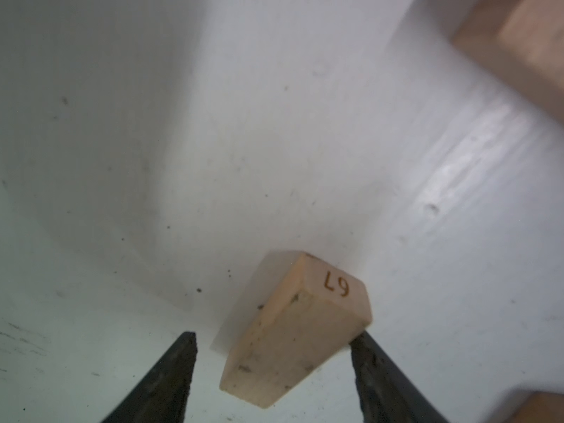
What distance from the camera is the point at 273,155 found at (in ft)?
0.20

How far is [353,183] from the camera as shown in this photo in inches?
2.46

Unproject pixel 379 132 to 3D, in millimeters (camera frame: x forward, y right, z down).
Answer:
(55, 22, -17)

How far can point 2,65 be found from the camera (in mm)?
60

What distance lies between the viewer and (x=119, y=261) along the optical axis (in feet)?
0.30

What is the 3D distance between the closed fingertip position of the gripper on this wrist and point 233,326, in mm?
20

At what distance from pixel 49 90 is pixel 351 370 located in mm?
142

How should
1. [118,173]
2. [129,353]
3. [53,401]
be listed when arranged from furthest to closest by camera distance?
[53,401] → [129,353] → [118,173]

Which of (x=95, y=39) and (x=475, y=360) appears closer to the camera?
(x=95, y=39)

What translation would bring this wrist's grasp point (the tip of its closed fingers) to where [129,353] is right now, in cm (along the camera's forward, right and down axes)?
(3.5, -8.3, 2.4)

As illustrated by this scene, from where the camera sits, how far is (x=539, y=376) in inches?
3.52

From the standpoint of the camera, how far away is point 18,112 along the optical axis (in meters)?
0.07

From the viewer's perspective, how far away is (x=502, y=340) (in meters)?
0.08

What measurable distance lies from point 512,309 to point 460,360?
0.03 metres

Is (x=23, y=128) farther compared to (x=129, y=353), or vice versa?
(x=129, y=353)

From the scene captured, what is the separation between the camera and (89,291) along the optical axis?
10.7cm

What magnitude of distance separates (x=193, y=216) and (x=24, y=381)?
238 millimetres

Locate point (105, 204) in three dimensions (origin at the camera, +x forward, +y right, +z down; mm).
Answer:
(79, -60, -2)

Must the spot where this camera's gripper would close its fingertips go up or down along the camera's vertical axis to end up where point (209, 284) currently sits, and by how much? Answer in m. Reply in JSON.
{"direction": "up", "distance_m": 0.023}

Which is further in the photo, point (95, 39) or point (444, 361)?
point (444, 361)

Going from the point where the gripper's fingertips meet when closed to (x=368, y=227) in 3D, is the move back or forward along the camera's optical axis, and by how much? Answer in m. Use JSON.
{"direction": "back", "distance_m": 0.027}

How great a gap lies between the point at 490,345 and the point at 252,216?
0.09m

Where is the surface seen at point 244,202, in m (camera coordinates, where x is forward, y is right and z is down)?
(0.070, -0.011, -0.003)

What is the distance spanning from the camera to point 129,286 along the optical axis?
3.92 inches

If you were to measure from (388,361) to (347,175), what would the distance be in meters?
0.06

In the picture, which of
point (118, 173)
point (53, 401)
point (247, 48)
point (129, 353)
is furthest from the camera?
point (53, 401)

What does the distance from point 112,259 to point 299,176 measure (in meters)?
0.08
